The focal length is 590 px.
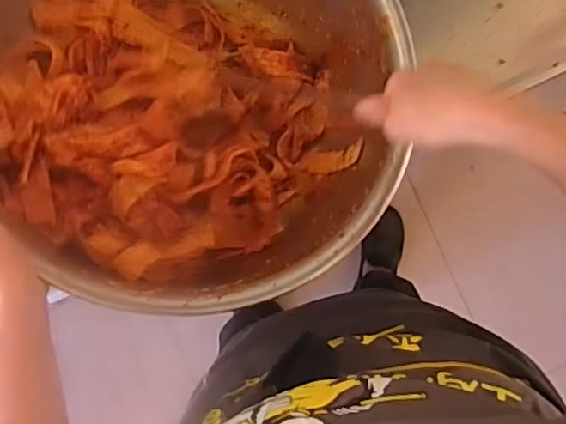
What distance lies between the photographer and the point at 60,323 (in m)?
1.294

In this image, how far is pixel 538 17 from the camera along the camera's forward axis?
0.656 metres

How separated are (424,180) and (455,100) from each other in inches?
35.60

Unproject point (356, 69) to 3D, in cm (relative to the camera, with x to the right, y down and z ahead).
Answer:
(7.5, -14.5, 57.8)

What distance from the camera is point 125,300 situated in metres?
0.418

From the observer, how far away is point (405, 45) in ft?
1.683

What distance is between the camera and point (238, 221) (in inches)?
22.32

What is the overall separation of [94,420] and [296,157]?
0.935 metres

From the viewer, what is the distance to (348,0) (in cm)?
54.9

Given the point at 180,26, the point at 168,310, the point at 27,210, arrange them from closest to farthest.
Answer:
1. the point at 168,310
2. the point at 27,210
3. the point at 180,26

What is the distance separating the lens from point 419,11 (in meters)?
0.651

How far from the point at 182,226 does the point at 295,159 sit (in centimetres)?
15.7

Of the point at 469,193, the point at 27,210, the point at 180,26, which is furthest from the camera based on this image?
the point at 469,193

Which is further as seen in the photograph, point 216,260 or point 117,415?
point 117,415

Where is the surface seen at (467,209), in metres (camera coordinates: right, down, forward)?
(0.387, -0.010, 1.218)

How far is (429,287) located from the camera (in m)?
1.291

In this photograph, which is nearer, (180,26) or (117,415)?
(180,26)

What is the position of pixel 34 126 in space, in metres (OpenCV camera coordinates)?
(-0.206, -0.074, 0.501)

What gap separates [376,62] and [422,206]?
2.489 feet

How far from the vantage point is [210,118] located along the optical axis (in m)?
0.589

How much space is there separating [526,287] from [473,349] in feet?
2.362

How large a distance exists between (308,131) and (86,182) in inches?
9.00

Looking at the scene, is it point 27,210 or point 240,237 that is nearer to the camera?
point 27,210
